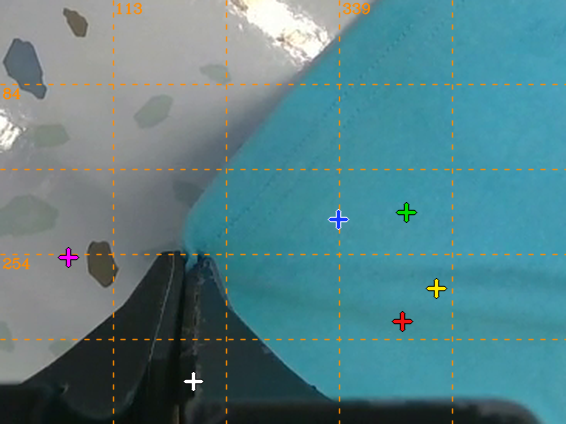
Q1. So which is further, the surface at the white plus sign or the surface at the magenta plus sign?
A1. surface at the magenta plus sign

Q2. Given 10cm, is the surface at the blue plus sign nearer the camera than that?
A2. No.

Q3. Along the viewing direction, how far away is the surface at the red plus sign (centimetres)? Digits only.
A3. 19.6

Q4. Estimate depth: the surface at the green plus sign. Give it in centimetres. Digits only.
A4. 18.4

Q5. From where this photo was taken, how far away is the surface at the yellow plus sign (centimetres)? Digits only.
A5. 19.3

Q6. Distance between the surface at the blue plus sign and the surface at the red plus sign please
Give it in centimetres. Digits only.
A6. 4.1

